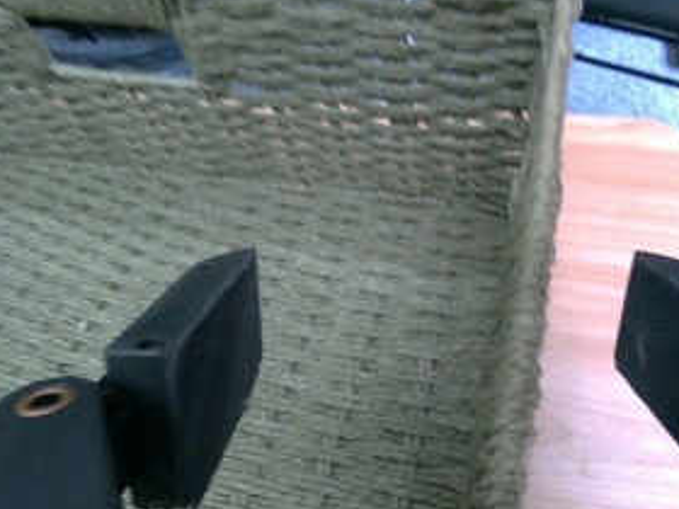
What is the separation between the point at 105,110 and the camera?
0.281 metres

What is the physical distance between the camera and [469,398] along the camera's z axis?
0.198 m

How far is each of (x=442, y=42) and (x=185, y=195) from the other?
0.168 m

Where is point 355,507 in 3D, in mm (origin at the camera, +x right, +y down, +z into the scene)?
(6, 89, 183)

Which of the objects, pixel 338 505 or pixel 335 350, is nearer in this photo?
pixel 338 505

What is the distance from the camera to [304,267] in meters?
0.252

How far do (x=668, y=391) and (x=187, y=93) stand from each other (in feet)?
0.748

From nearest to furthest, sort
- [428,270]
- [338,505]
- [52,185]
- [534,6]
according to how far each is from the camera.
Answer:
[534,6] < [338,505] < [428,270] < [52,185]

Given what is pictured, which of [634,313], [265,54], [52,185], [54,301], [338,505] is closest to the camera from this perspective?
[634,313]

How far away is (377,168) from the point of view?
0.834ft

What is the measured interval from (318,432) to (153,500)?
0.133 metres

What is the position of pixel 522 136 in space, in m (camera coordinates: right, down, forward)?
(0.074, -0.048, 0.208)

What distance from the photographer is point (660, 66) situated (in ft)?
3.929

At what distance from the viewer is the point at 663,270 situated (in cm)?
8.6

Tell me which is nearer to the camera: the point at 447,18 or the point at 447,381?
the point at 447,18

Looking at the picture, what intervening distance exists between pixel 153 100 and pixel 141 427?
0.221 m

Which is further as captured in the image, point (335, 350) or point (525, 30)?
point (335, 350)

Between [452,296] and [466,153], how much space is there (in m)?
0.063

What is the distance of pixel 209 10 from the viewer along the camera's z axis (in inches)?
8.17

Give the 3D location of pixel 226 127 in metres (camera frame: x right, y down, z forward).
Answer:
(-0.054, -0.061, 0.261)

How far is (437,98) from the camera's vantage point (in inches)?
8.15

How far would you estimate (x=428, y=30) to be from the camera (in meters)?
0.185

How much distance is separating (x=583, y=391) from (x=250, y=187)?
19.2 centimetres
